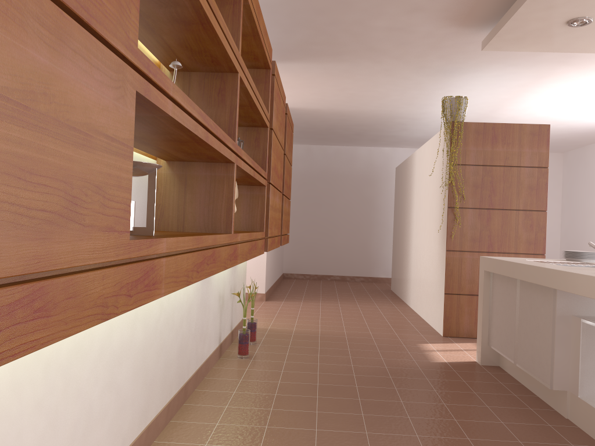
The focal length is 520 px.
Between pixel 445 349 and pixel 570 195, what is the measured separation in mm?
6116

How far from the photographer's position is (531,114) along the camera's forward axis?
21.3 ft

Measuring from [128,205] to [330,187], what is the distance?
8.72m

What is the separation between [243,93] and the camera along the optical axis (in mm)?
2229

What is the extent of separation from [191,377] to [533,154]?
3.65 m

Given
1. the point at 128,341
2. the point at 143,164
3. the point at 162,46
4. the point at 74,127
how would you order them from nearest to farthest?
the point at 74,127 → the point at 143,164 → the point at 162,46 → the point at 128,341

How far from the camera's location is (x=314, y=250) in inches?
376

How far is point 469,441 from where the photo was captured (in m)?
2.39

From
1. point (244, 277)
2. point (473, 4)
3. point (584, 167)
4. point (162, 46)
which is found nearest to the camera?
point (162, 46)

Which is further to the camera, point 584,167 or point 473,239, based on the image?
point 584,167

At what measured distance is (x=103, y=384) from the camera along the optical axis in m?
1.72

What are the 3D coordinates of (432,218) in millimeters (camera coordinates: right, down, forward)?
(1425, -52, 5437)

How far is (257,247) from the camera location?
2.68 meters

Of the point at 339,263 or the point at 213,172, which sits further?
the point at 339,263

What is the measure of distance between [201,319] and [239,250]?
1151 millimetres

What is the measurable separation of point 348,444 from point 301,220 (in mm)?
7335

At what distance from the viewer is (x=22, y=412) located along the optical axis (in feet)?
4.09

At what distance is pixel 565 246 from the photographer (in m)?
9.13

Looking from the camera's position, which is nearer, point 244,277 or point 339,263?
point 244,277

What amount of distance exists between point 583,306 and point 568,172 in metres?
7.29

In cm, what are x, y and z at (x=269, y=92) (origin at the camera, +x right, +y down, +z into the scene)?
(-16, -76, 299)

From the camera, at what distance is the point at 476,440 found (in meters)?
2.40

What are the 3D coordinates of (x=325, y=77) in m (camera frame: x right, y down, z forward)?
(0.28, -1.48, 5.25)
